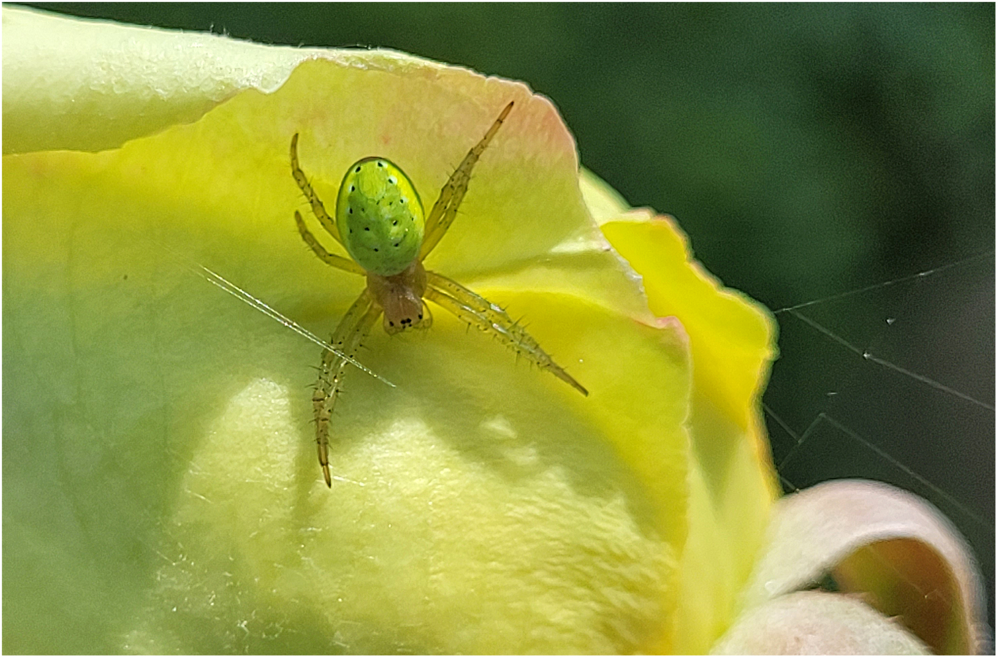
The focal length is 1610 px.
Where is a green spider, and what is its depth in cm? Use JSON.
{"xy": [396, 267], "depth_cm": 5.5}
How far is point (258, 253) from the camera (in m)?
0.051
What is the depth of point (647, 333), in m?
0.052
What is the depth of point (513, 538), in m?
0.050
